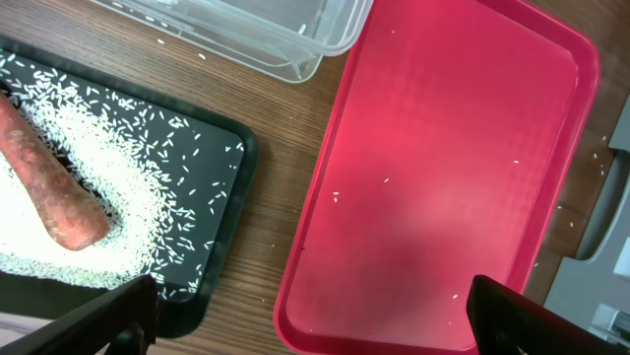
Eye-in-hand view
- approach-axis distance from the fingertips to the carrot (meters): 0.123
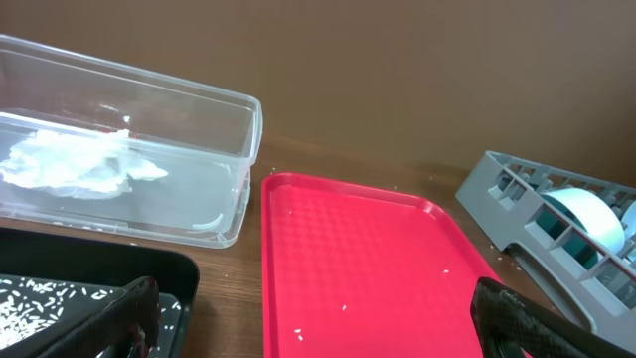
- approach-axis distance from the fingertips to the black tray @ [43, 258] (meters): 0.120
